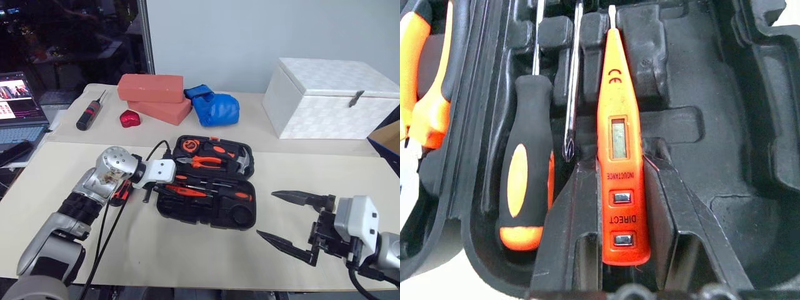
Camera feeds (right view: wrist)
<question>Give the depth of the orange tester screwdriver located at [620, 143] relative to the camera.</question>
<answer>8.9cm</answer>
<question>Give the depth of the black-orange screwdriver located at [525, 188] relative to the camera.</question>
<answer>10.3cm</answer>
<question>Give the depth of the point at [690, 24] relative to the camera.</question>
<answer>13.2cm</answer>
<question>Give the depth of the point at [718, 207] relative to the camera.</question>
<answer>10.5cm</answer>
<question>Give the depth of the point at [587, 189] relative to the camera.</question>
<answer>7.3cm</answer>
